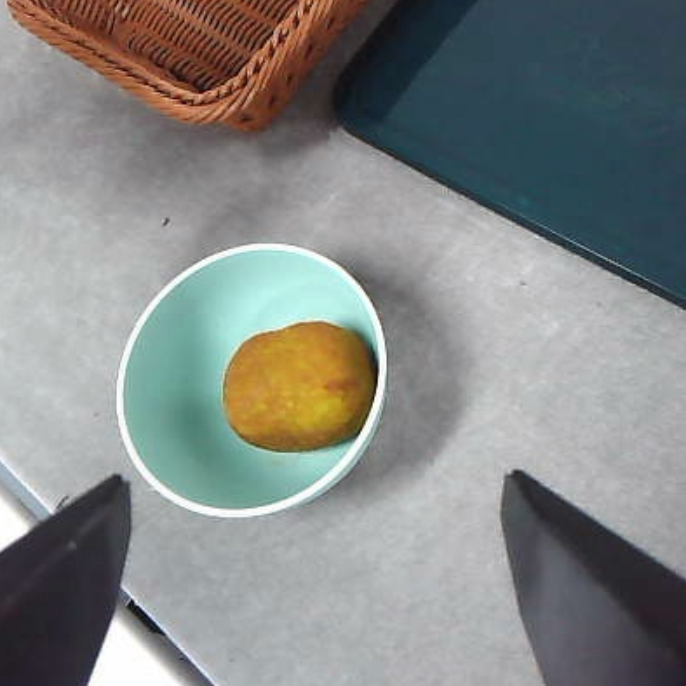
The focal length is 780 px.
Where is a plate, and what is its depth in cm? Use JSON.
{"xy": [613, 105], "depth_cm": 38.3}
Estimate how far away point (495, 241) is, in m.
0.378
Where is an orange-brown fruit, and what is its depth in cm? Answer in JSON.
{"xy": [302, 389], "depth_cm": 32.6}
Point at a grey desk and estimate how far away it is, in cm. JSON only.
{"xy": [2, 173], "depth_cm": 48.7}
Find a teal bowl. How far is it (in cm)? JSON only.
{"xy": [157, 403], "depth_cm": 35.7}
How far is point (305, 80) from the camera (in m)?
0.447
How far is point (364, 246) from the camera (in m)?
0.398
